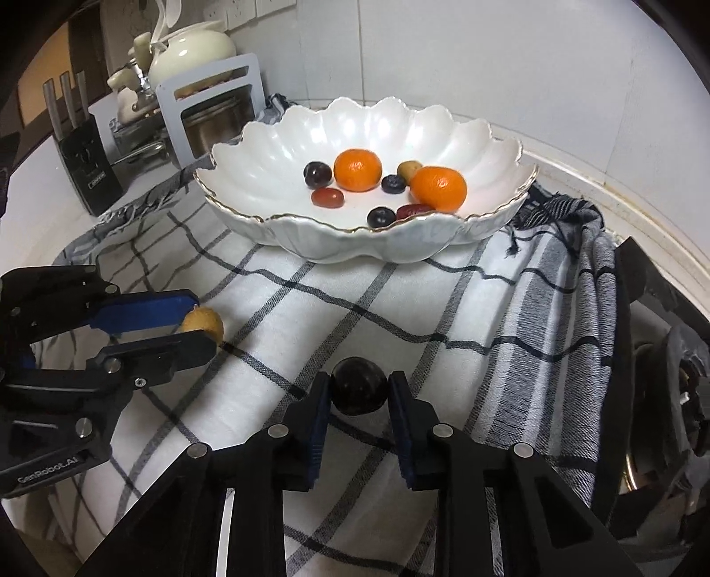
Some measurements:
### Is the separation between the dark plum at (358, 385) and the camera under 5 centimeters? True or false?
False

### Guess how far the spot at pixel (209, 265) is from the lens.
About 20.4 centimeters

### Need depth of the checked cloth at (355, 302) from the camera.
About 17.3 centimeters

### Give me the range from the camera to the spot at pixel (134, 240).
About 24.6 centimeters

